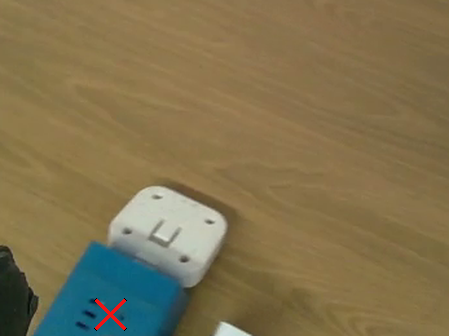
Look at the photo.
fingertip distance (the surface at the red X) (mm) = 207
